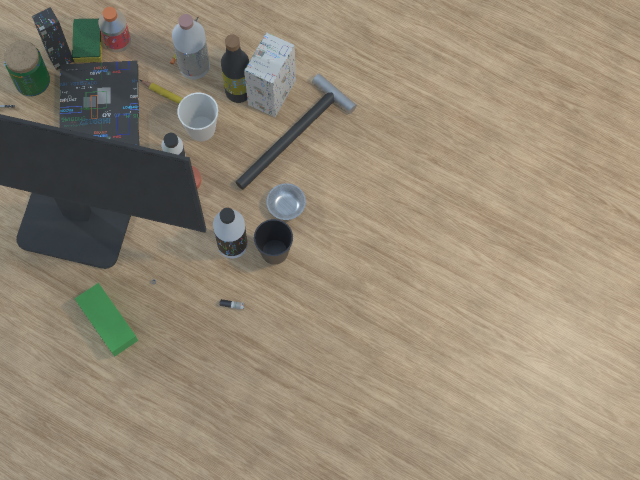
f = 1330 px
Tell me the distance from the camera to the sponge at column 87, row 40. [meters]
2.94 m
i need the depth for the marker at column 162, row 91
[meters]
2.91 m
Does the spot at column 33, row 143 or the spot at column 62, row 117 sit farther from the camera?
the spot at column 62, row 117
Range to the block at column 106, row 319? [meters]
2.72 m
